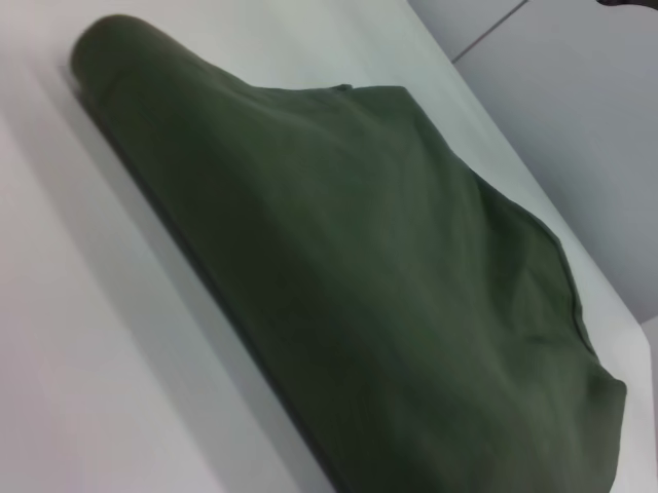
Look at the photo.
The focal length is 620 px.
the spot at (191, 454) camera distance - 167 mm
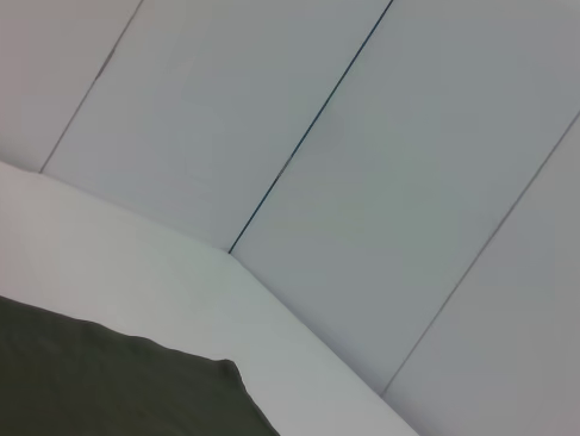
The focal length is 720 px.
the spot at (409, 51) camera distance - 1199 mm
